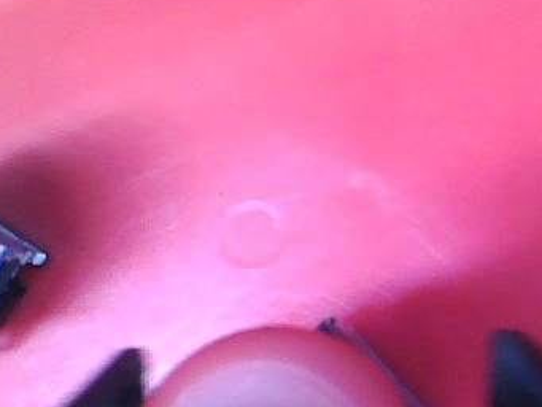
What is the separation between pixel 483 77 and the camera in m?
0.17

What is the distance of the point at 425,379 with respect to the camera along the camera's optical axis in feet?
0.54

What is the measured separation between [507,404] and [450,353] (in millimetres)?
72

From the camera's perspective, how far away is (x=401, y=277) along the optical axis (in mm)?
168

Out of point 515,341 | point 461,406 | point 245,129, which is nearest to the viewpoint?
point 515,341

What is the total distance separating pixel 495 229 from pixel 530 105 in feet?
0.09

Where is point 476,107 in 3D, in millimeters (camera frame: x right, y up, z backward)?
(46, 21, -171)

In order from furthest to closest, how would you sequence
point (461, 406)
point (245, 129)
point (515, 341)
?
point (245, 129), point (461, 406), point (515, 341)

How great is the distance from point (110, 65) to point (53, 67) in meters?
0.01

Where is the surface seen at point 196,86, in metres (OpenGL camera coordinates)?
(-0.018, 0.028, -0.186)

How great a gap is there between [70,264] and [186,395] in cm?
9.9

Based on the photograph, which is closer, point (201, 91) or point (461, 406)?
point (461, 406)

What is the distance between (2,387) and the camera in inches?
7.18

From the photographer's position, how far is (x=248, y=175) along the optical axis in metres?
0.18

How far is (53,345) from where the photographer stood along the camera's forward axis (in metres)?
0.18

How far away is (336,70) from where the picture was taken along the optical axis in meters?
0.18

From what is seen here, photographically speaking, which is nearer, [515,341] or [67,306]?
[515,341]

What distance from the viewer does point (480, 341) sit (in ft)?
0.53

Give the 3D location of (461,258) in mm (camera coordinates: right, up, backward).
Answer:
(41, -12, -166)

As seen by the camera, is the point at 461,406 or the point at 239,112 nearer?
the point at 461,406

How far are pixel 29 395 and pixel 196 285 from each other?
45 millimetres

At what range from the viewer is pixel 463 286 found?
16.5cm
